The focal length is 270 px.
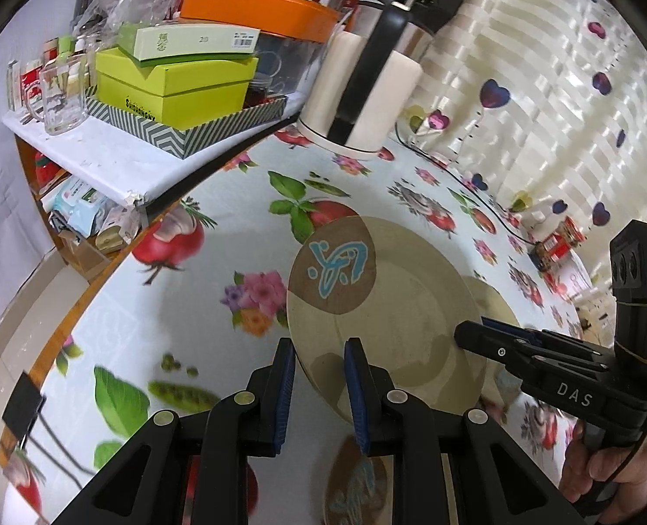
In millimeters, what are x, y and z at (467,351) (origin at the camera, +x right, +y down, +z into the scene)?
(102, 61, 162)

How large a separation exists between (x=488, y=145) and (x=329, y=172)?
0.386 metres

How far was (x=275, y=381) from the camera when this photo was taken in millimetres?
83

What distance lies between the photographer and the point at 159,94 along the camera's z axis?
0.685 ft

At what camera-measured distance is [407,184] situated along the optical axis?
1.299ft

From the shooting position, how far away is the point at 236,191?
9.76 inches

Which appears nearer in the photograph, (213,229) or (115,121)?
(213,229)

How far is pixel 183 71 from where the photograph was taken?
207 mm

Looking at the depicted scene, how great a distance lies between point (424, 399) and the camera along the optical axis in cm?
13.5

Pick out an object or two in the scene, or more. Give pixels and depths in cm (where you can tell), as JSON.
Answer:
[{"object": "beige plate", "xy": [389, 300], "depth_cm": 16.9}, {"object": "white kettle", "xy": [362, 95], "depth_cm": 25.6}, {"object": "black cable", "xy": [490, 208]}, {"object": "glass mug", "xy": [64, 95]}, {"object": "shelf", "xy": [101, 156], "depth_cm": 21.7}]

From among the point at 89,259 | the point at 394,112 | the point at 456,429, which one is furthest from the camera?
the point at 89,259

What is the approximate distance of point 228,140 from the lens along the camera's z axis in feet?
1.028

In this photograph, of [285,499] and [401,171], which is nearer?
[285,499]

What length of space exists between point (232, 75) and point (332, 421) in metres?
0.385

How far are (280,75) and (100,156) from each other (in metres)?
0.354

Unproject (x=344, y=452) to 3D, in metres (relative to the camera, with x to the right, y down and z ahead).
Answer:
(0.014, 0.115, 0.132)

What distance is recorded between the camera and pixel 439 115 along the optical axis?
0.486 m

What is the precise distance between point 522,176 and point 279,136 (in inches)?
21.13
